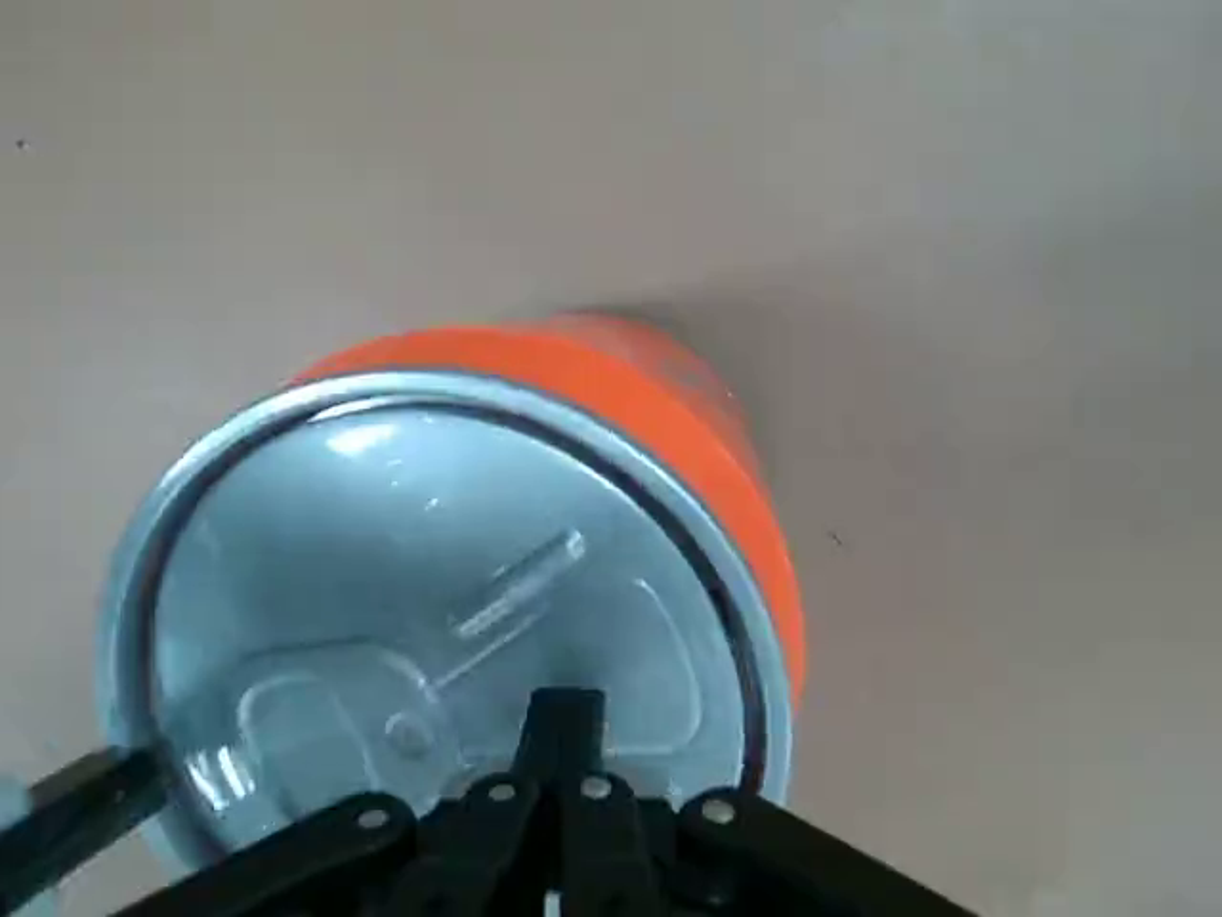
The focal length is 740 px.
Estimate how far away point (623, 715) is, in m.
0.161
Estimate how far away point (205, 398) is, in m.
0.382
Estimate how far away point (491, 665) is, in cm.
16.1
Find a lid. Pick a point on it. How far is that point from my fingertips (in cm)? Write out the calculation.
Where the fingertips would meet: at (573, 721), depth ≈ 15.6 cm
Lid: at (396, 568), depth ≈ 15.7 cm
Forward = object depth - fingertip depth = 15.7 - 15.6 = 0.1 cm
Right of the fingertips ≈ -3.8 cm
Down from the fingertips ≈ -3.2 cm
Distance = sqrt(forward^2 + right^2 + down^2) = sqrt(0.1^2 + (-3.8)^2 + (-3.2)^2) = 5.0 cm
